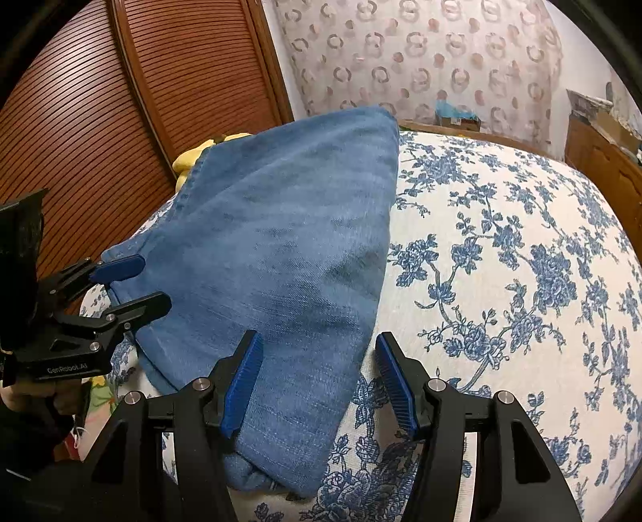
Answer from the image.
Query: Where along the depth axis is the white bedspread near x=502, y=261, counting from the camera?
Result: 11.6 cm
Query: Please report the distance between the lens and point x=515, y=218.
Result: 13.6 cm
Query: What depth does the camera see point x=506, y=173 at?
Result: 17.7 cm
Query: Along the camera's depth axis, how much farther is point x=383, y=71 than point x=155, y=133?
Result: 79.2 cm
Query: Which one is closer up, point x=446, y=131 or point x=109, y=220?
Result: point x=109, y=220
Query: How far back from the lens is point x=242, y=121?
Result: 90.1 cm
